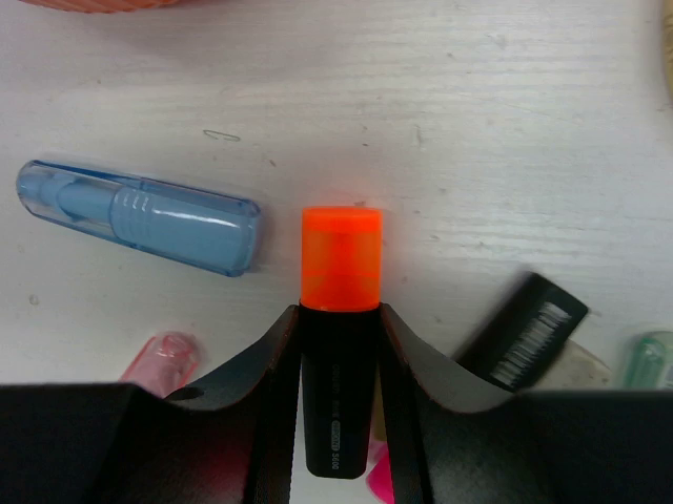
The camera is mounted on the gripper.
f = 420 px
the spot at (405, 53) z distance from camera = 13.0 centimeters
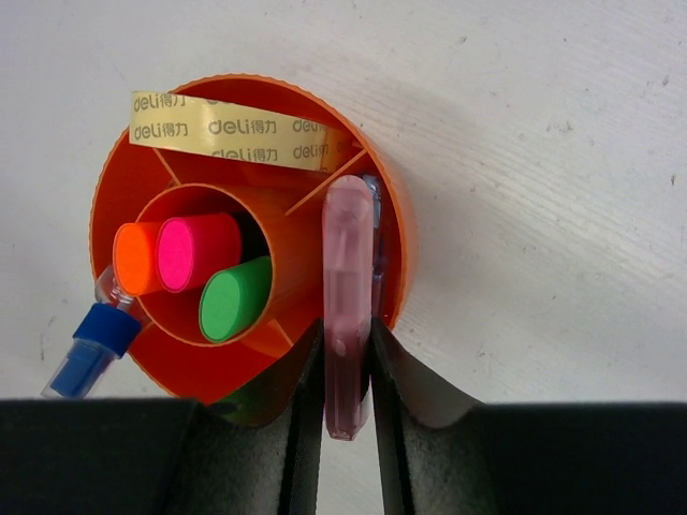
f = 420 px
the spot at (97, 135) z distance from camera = 29.4 centimeters
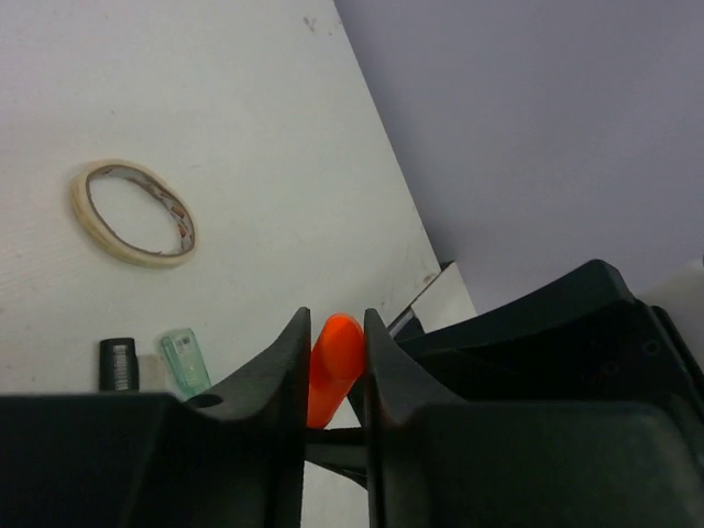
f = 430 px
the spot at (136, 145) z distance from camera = 37.5 centimeters
